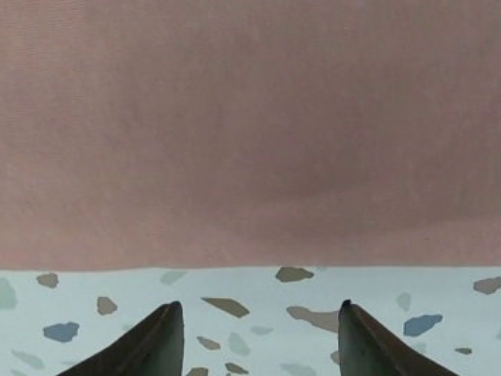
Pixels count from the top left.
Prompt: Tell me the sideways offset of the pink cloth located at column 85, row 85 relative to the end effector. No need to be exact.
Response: Left by 51 mm

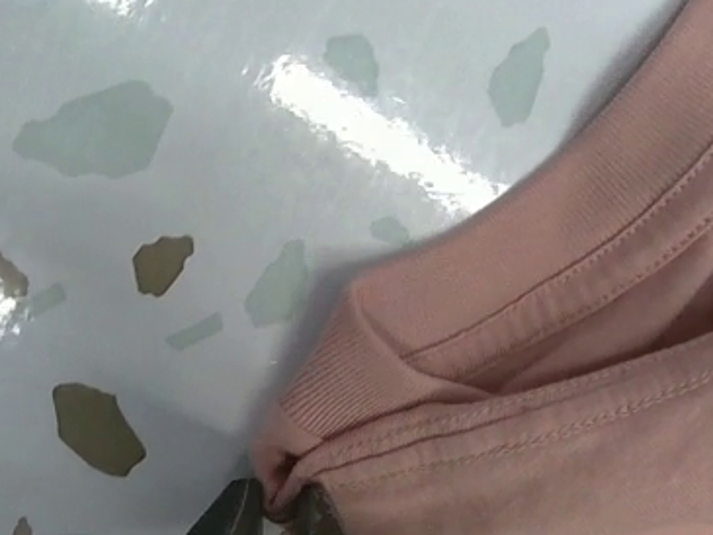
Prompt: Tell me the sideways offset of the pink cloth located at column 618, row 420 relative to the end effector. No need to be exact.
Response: Right by 64 mm

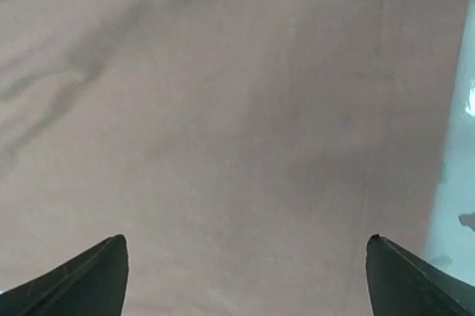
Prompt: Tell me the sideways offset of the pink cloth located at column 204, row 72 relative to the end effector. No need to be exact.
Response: Left by 17 mm

